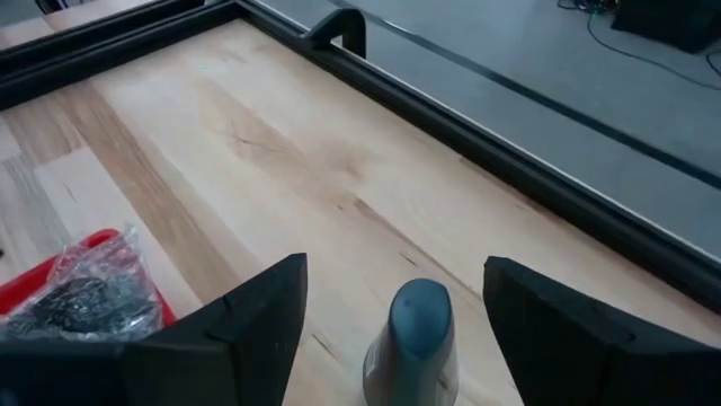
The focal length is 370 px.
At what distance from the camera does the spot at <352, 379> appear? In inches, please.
~8.1 in
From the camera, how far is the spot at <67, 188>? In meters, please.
~0.295 m
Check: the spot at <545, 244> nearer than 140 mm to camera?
nope
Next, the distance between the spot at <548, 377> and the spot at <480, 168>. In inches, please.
~9.7 in
